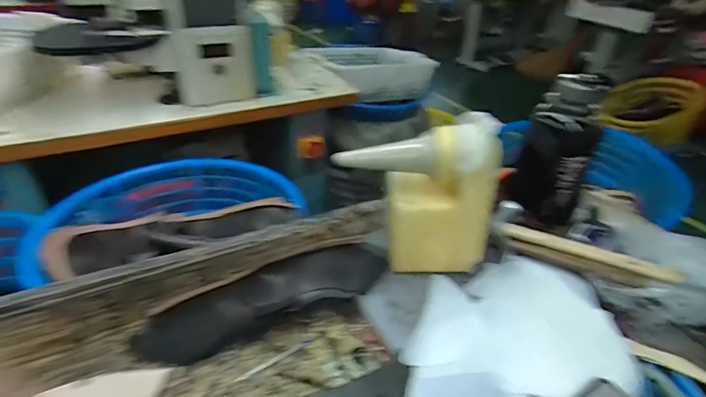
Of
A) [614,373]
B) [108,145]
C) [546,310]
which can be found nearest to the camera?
[614,373]

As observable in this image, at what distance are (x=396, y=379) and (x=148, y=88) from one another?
1160mm

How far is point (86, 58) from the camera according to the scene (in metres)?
1.009

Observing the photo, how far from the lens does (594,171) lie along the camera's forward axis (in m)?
1.294

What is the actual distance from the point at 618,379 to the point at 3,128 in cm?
131.0

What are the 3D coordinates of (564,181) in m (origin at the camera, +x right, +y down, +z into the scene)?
(0.341, -0.028, 0.649)

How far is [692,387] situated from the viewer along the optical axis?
0.446 metres

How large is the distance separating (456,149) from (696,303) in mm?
362

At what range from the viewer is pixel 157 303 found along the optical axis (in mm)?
528

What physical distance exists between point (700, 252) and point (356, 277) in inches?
18.32

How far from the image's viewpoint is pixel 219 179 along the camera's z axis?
1.039 metres

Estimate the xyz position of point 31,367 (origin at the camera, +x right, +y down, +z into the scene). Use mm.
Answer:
(-369, 195, 475)

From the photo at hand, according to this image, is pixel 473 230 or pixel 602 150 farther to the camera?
pixel 602 150

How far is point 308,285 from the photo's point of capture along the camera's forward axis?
1.828 feet

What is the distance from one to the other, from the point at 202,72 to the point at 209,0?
0.180m

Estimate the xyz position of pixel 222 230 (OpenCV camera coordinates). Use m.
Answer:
(-0.282, 0.069, 0.892)

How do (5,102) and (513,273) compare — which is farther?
(5,102)

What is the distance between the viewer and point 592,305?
0.512m

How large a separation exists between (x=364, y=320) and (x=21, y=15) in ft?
4.535

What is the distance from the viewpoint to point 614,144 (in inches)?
45.70

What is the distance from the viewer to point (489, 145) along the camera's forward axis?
1.570 feet

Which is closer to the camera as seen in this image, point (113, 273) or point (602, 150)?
point (113, 273)

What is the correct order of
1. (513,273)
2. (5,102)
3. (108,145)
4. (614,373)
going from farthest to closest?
(108,145), (5,102), (513,273), (614,373)
